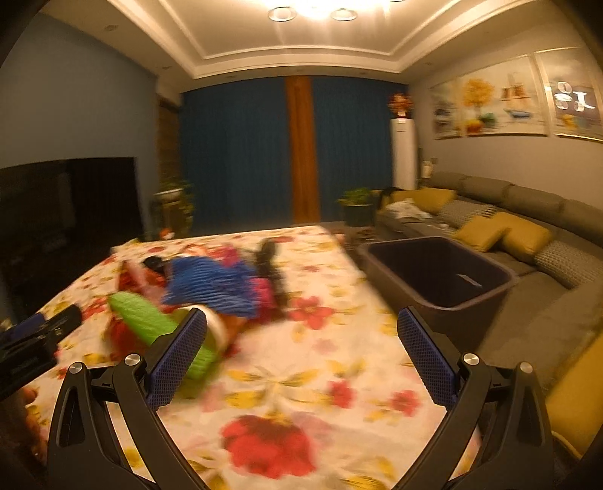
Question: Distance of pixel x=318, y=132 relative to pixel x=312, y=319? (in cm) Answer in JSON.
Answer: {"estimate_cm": 340.6}

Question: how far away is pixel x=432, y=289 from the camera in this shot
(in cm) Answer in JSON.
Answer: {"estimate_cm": 46.3}

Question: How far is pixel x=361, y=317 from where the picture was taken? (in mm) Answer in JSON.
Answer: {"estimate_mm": 304}

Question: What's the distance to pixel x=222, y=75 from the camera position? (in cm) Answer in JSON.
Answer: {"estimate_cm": 253.7}

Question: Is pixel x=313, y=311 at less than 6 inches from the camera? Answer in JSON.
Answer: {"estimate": false}

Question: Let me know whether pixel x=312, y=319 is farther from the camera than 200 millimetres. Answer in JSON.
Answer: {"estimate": true}

